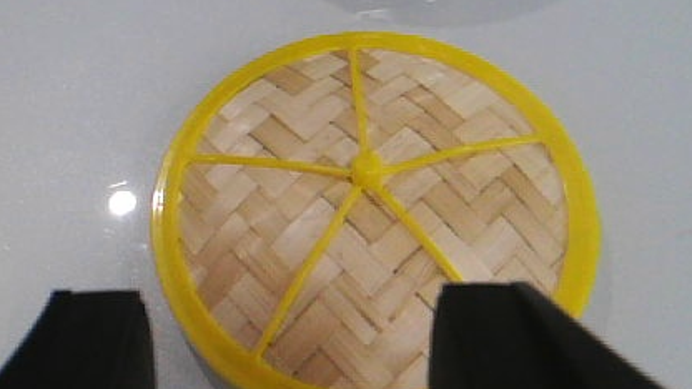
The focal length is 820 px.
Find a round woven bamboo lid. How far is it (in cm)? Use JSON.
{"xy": [360, 170], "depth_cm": 39.3}
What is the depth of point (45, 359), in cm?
9.2
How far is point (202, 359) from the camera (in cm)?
39.3
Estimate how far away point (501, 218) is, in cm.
39.0
